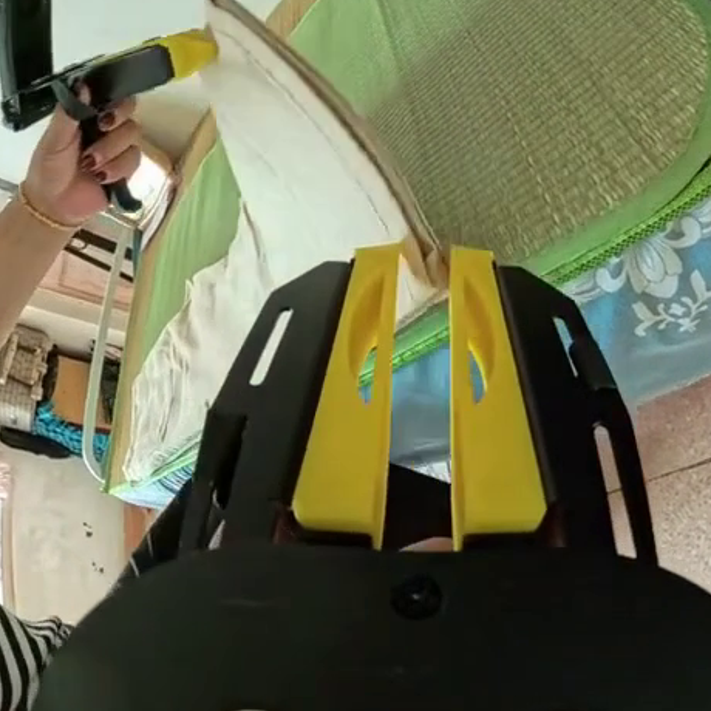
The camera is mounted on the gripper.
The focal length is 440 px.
The camera depth at point (84, 195) is 30.6 centimetres.
The camera is separated from point (102, 530) by 263.5 centimetres.
The 3D distance between point (84, 195) and point (690, 410) comes to 79.5 centimetres.
